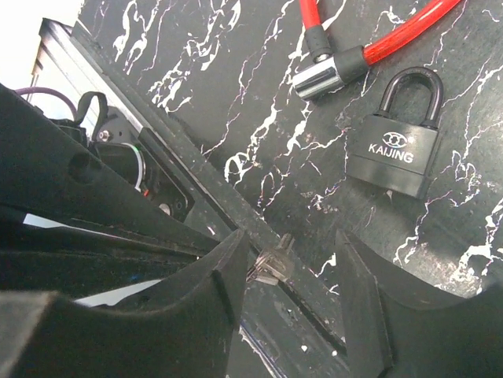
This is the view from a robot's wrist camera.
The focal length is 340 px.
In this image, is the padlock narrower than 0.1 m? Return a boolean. True
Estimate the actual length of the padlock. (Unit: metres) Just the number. 0.087
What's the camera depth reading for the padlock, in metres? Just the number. 0.234
